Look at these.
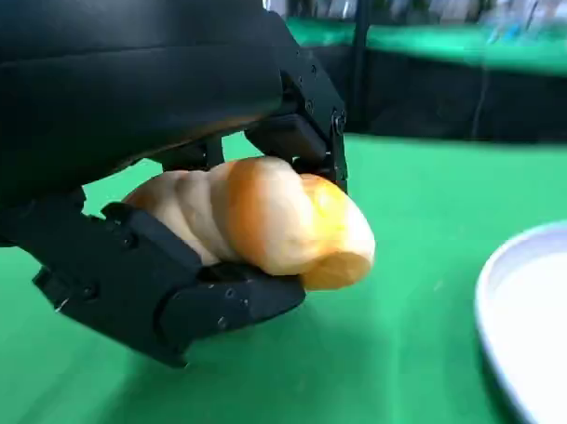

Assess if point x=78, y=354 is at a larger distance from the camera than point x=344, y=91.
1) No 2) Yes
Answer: 1)
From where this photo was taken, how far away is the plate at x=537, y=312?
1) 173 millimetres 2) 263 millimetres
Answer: 1)
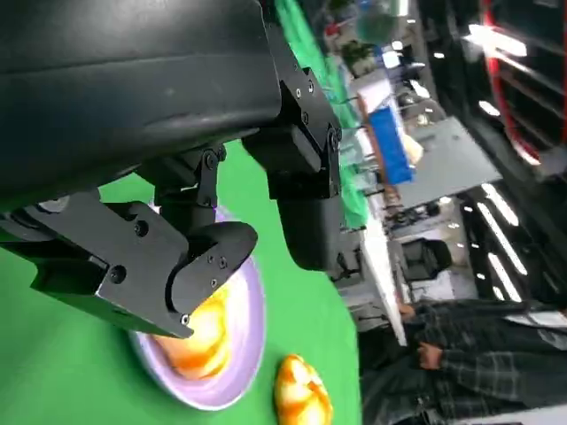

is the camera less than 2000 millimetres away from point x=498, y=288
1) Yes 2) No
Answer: 2)
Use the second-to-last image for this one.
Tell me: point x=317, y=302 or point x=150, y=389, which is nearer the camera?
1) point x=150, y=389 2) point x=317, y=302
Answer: 1)
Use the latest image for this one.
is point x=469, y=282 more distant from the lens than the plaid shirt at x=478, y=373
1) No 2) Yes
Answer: 2)
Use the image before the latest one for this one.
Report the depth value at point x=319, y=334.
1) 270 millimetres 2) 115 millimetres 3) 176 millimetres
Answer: 3)
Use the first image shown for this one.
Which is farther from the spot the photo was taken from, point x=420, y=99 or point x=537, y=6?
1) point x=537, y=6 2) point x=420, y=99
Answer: 1)
